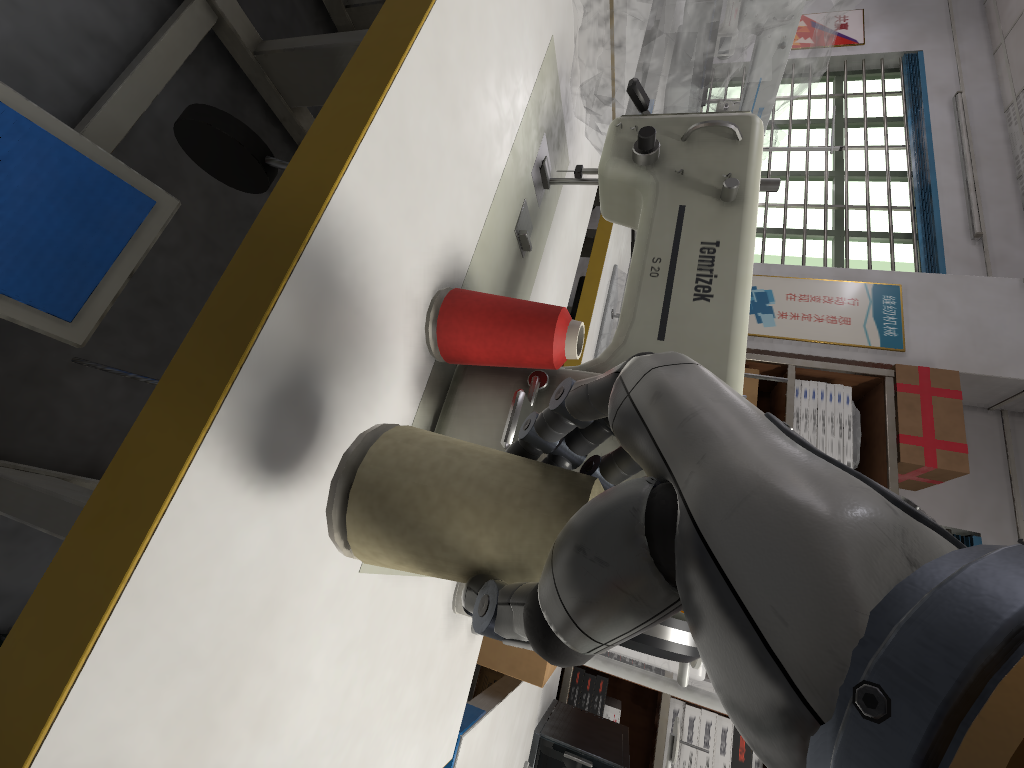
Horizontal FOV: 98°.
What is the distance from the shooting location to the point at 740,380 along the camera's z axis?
360mm

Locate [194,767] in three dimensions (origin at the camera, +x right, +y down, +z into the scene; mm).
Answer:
(-150, 181, 210)

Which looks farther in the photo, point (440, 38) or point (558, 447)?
point (440, 38)

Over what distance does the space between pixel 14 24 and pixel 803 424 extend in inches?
107.42

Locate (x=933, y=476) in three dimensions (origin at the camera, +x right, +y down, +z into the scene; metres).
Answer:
(1.942, 0.426, 2.046)

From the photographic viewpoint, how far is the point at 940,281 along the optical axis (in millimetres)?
2403

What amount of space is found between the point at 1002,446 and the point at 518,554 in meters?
3.37

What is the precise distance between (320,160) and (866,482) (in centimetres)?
28.2

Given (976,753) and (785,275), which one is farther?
(785,275)

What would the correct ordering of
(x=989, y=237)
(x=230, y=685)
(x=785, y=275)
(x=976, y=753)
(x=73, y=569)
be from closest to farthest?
(x=976, y=753)
(x=73, y=569)
(x=230, y=685)
(x=785, y=275)
(x=989, y=237)

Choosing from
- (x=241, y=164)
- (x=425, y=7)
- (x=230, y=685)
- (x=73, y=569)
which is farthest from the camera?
(x=241, y=164)

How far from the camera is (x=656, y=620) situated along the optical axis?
0.317 ft

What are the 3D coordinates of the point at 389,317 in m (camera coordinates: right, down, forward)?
(-0.084, -0.045, 0.303)

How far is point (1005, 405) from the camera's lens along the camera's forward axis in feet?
7.71

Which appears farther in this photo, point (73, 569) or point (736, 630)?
point (73, 569)

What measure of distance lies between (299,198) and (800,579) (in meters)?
0.27

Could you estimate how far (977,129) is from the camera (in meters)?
3.13

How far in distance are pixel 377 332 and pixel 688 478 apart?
0.24 m

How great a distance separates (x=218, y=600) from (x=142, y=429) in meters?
0.09

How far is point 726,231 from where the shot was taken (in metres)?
0.41

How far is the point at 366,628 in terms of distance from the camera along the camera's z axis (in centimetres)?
33.5

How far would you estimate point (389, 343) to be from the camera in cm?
30.8

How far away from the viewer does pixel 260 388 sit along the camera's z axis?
213 mm
